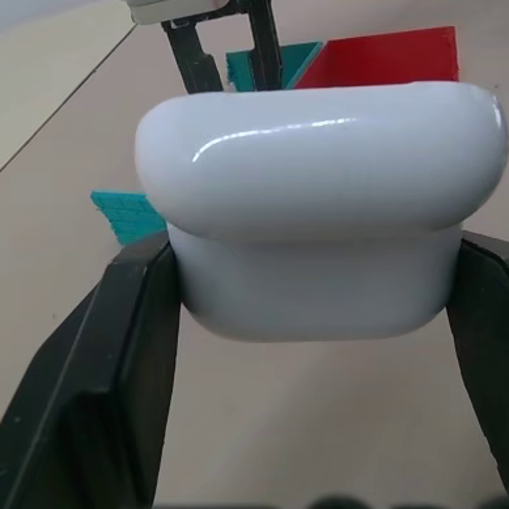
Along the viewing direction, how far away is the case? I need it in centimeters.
about 7.0 cm

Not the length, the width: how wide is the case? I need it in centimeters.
about 4.4 cm

